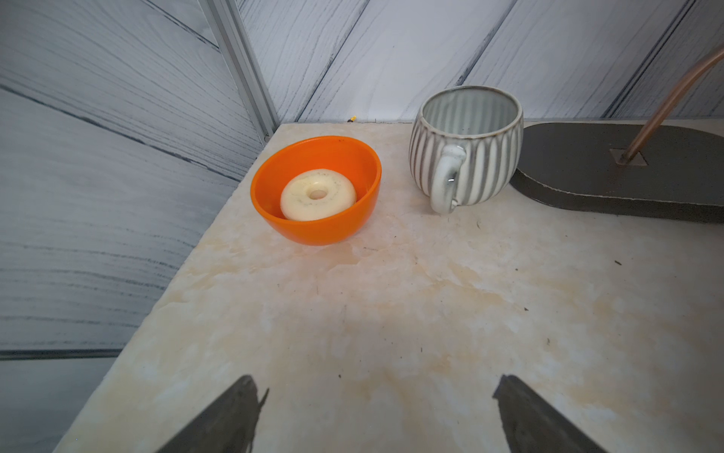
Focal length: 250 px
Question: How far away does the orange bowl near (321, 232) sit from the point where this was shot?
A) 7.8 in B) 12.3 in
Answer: A)

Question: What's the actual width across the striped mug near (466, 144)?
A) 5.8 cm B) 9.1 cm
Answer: B)

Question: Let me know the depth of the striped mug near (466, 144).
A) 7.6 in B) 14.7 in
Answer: A)

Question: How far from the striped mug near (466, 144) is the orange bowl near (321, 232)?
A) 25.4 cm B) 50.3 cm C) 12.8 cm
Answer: C)

